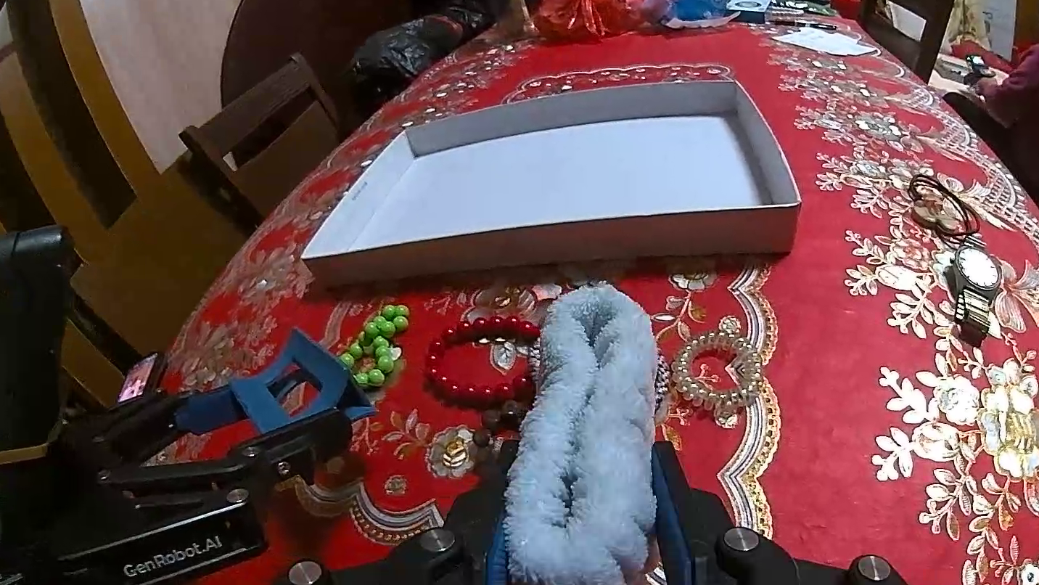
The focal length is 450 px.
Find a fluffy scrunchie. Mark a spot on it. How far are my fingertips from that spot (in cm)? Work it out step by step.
Where the fingertips would meet: at (579, 464), depth ≈ 12.9 cm
Fluffy scrunchie: at (580, 502), depth ≈ 9.0 cm
Forward = object depth − fingertip depth = 9.0 − 12.9 = -3.9 cm
Right of the fingertips ≈ 0.0 cm
Down from the fingertips ≈ -0.2 cm
Distance = √(forward² + right² + down²) = √((-3.9)² + 0.0² + (-0.2)²) = 3.9 cm
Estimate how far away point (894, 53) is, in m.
0.532
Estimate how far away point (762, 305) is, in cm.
21.5
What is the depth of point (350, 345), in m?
0.263
